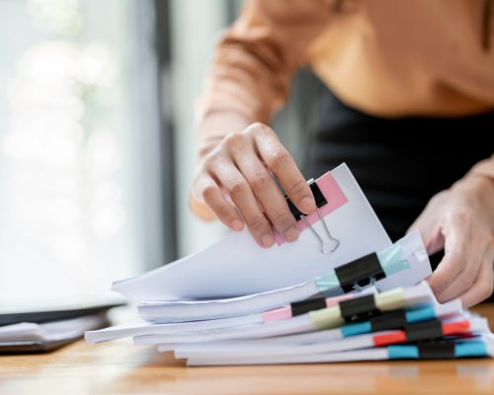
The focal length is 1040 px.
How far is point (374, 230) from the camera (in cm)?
86.8
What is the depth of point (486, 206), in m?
1.06
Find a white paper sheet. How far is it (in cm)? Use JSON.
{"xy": [264, 265], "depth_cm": 87.6}
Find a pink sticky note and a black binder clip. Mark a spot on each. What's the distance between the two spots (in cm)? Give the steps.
Pink sticky note: pixel (325, 209), depth: about 86.8 cm
Black binder clip: pixel (307, 224), depth: about 87.0 cm
Gap across the image: about 1.9 cm
Depth gap = 87.0 - 86.8 = 0.2 cm
Straight-line distance = sqrt(gap across the image^2 + depth gap^2) = sqrt(1.9^2 + 0.2^2) = 1.9 cm
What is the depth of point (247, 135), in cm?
91.9
